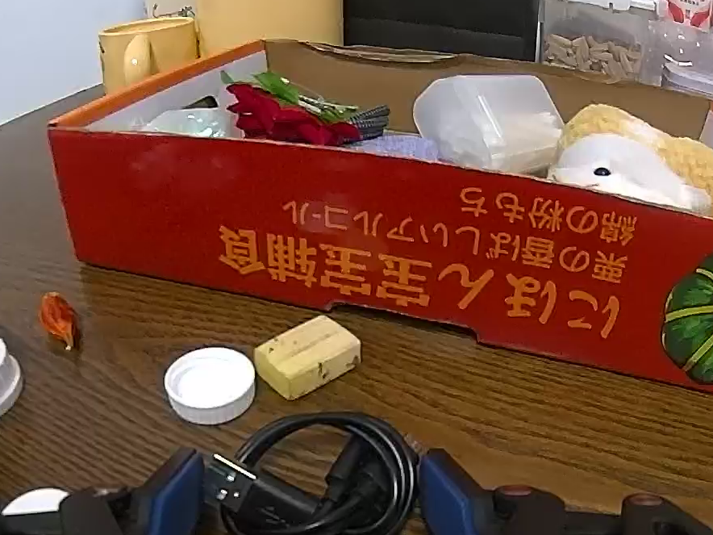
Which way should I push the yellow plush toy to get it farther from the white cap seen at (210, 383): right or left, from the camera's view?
Right.

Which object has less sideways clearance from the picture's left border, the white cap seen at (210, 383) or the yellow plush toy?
The white cap.

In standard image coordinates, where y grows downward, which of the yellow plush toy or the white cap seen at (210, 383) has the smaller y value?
The yellow plush toy.

